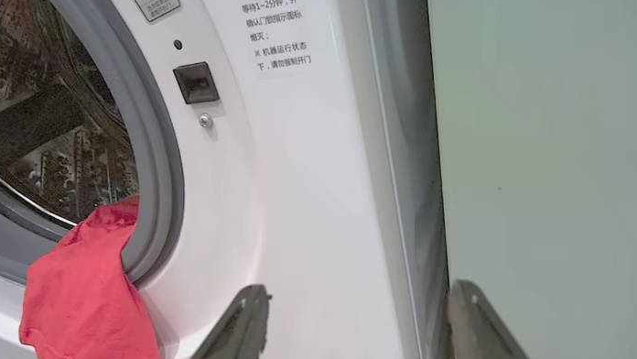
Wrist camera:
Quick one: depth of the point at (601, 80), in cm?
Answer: 20.2 cm
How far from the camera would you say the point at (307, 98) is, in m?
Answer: 0.241 m
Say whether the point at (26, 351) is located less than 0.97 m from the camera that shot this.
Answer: yes
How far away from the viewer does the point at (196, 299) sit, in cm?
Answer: 38.3 cm
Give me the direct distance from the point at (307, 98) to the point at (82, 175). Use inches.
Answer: 20.4 in
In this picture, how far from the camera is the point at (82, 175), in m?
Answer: 0.645 m
